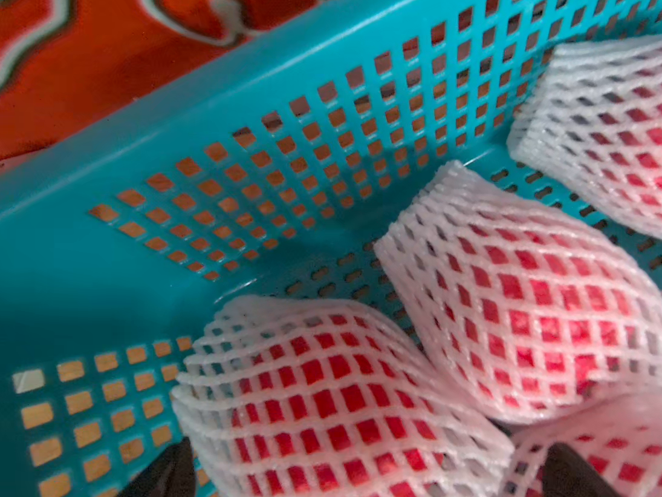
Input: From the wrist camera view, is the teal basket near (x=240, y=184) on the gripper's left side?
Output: yep
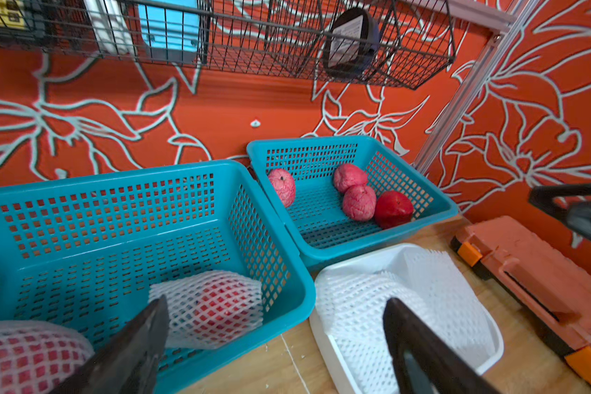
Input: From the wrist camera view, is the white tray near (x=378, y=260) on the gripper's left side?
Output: nope
